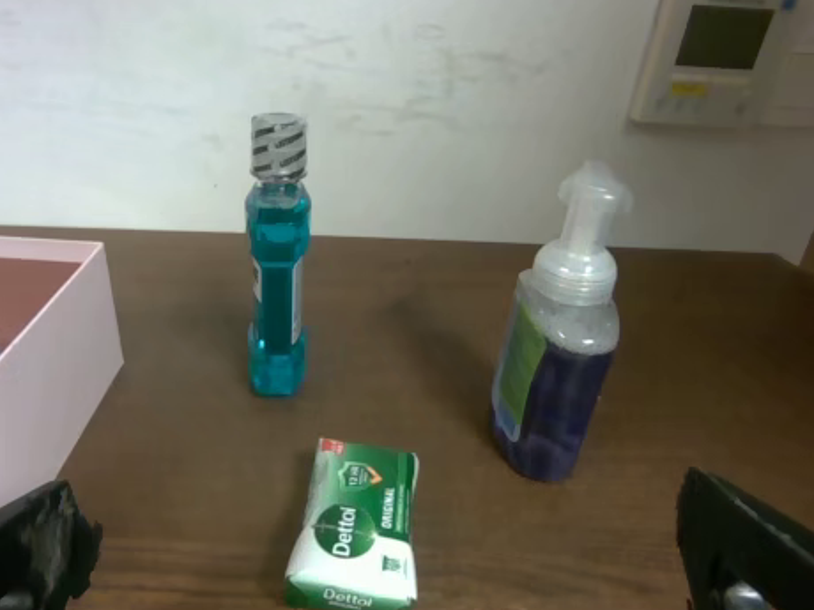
**Question:** How far does the TCP still need to travel forward to reach the level of the bottle at column 563, row 329?
1: 35.9 centimetres
2: 19.2 centimetres
**Answer:** 2: 19.2 centimetres

**Question:** How far does the TCP still need to travel forward to reach the level of the green soap pack at column 351, row 570?
1: 10.2 centimetres
2: 5.5 centimetres
**Answer:** 1: 10.2 centimetres

**Question:** Up-down offset from the TCP line to the green soap pack at column 351, row 570, per the wrist camera?
1: 13.3 centimetres up
2: 13.3 centimetres down
**Answer:** 2: 13.3 centimetres down

